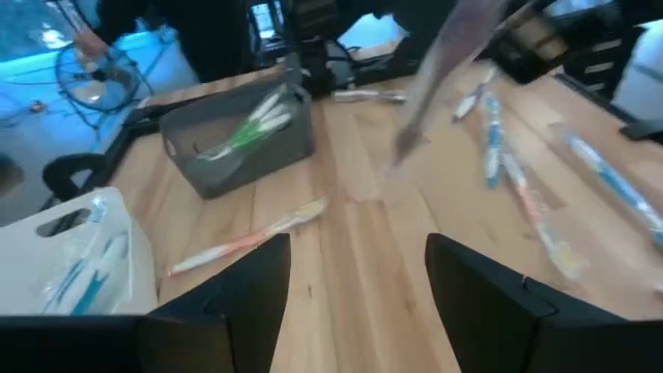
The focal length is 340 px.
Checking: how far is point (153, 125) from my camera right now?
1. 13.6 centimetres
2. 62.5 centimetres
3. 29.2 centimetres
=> 2.
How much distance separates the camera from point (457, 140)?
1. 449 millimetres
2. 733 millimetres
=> 1.
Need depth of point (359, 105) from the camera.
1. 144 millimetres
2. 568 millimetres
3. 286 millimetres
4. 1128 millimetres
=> 2.
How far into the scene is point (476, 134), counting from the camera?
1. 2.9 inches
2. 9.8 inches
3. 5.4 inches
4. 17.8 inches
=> 4.
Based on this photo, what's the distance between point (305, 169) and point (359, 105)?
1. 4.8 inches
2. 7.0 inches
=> 2.
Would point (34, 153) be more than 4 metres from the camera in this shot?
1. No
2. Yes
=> 1.
